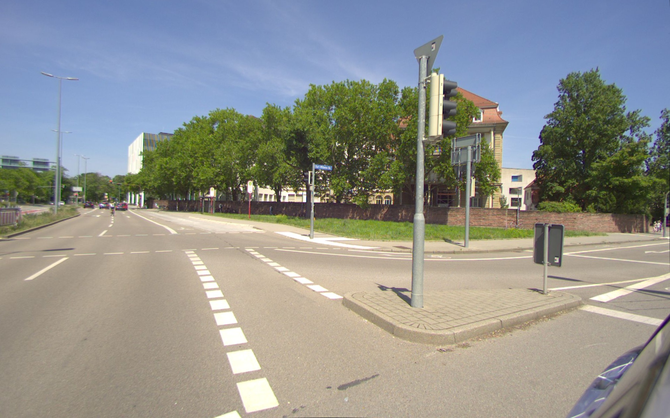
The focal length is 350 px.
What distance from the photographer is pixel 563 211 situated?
41.3 m

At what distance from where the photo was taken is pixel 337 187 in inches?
1792

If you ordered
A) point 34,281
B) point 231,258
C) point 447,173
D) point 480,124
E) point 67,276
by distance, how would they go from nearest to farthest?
point 34,281, point 67,276, point 231,258, point 447,173, point 480,124

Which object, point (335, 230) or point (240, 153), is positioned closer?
point (335, 230)

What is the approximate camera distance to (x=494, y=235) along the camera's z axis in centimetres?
2154

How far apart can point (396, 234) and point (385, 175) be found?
78.2 ft

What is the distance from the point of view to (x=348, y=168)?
160 feet

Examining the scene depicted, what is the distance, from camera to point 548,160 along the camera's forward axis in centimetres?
6586

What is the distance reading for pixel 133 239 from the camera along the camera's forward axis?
551 inches

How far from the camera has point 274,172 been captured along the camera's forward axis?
49538 millimetres

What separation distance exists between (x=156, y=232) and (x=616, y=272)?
1828 centimetres

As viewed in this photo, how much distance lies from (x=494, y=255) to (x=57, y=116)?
36629mm

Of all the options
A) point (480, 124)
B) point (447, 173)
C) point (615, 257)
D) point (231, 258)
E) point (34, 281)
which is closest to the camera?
point (34, 281)

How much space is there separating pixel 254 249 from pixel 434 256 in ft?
21.5

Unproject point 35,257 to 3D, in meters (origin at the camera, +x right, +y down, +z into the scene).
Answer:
(-7.94, 1.36, 9.31)

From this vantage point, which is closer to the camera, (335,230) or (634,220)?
(335,230)

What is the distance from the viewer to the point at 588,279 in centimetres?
856

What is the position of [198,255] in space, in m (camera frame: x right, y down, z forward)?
(-3.85, 1.42, 10.06)

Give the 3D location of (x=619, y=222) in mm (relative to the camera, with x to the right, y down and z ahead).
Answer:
(35665, 2018, 42788)

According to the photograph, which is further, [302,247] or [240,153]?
[240,153]

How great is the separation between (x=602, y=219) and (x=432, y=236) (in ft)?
117

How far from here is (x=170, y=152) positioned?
64.3 meters

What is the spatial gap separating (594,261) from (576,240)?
1196 cm
